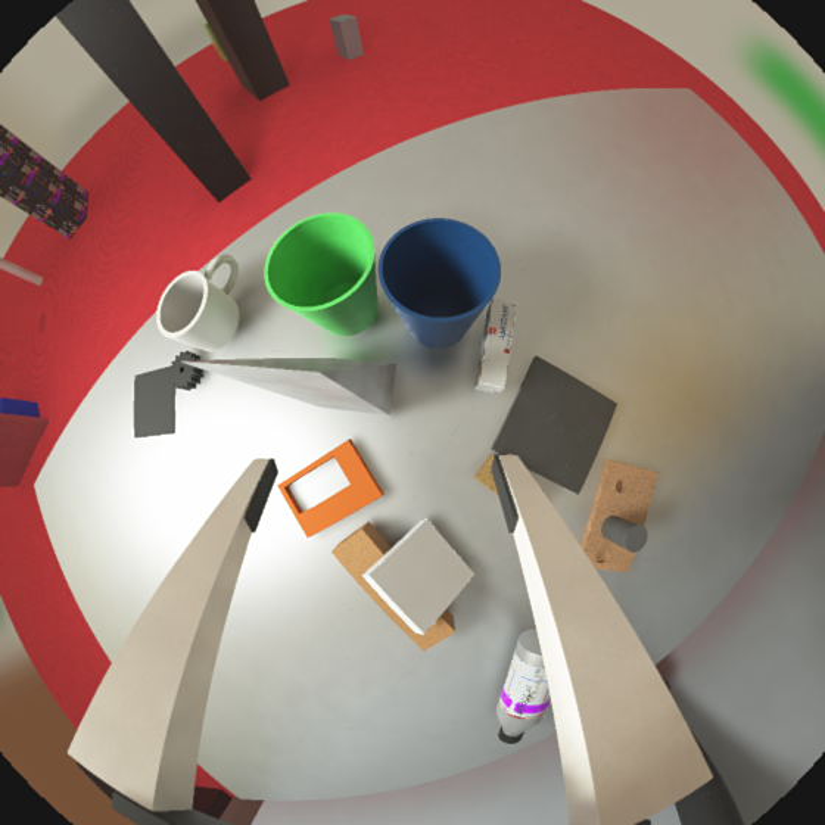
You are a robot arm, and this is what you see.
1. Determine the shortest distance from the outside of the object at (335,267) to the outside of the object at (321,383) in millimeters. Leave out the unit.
24
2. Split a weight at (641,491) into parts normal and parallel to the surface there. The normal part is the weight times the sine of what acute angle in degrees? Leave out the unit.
90
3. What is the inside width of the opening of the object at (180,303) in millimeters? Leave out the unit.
65
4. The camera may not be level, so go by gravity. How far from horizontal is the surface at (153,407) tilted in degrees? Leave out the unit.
0
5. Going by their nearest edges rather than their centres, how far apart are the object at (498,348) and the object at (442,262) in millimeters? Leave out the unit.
13
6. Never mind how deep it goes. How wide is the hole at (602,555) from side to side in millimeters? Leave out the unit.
16
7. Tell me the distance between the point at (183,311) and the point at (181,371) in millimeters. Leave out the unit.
71
